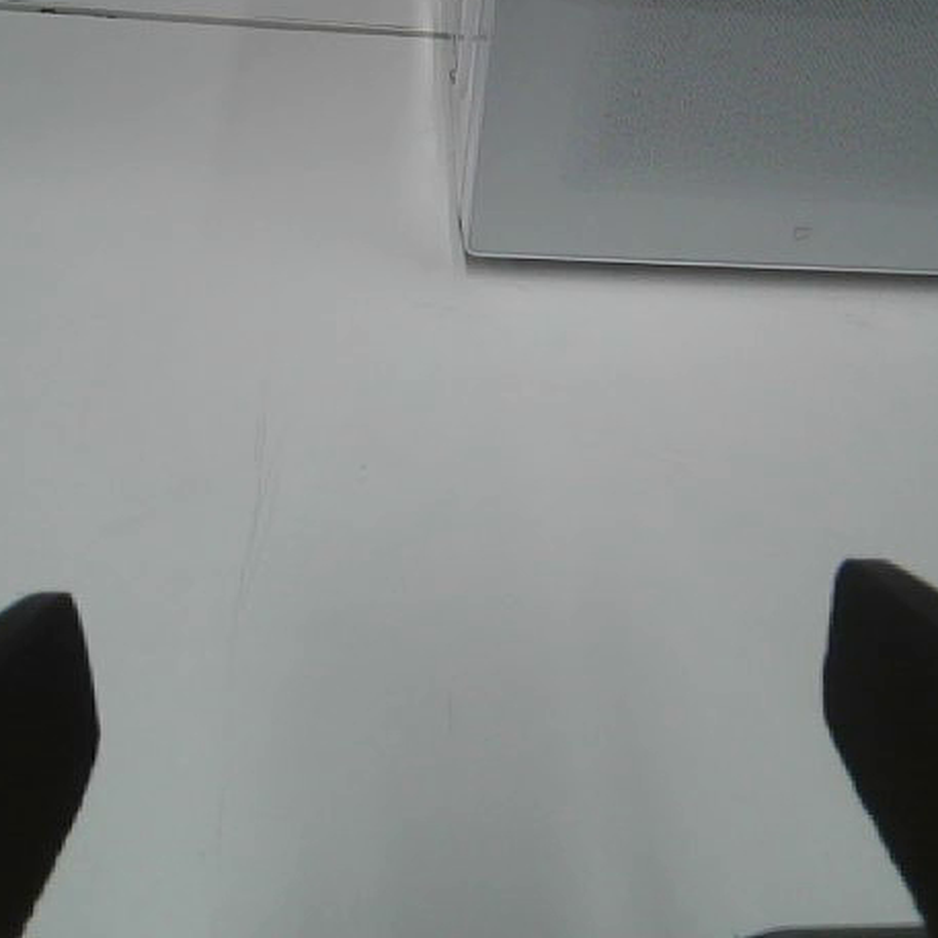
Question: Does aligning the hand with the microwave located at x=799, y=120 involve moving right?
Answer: yes

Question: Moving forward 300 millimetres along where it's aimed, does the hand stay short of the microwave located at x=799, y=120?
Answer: yes

